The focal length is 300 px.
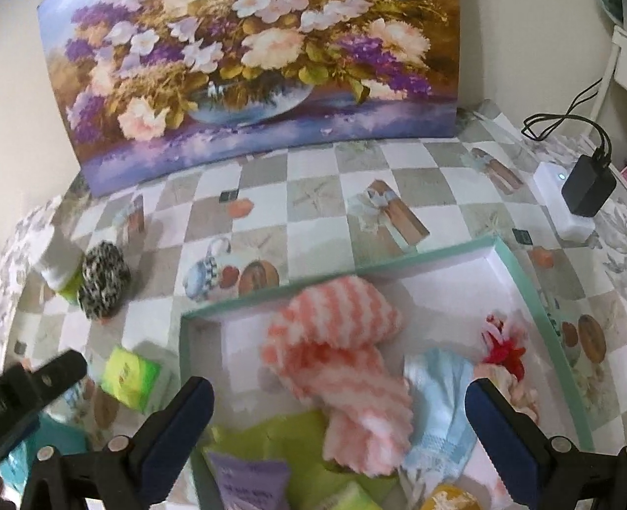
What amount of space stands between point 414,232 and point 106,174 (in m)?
0.466

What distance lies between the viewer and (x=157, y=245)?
1.082 feet

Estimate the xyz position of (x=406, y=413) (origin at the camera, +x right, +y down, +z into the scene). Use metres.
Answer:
(0.057, 0.099, 0.165)

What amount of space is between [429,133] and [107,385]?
487 mm

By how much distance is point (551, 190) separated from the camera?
0.939 ft

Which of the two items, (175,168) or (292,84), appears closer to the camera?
(292,84)

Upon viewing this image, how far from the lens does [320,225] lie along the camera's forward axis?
30.8 cm

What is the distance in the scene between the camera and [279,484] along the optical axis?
145 mm

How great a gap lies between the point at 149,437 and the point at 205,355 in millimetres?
185

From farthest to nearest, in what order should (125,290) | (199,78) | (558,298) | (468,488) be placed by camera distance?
(199,78) → (125,290) → (558,298) → (468,488)

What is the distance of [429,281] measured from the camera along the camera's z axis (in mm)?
253

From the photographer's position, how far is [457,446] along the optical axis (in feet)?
0.503

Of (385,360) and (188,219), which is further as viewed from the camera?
(188,219)

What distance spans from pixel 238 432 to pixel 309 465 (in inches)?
2.57

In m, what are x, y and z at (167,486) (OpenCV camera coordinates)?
(-0.044, 0.064, 0.061)

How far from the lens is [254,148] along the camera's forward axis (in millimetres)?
402

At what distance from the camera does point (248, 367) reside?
9.00 inches

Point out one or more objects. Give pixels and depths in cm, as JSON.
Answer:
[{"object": "tray", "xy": [539, 320], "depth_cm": 19.6}]
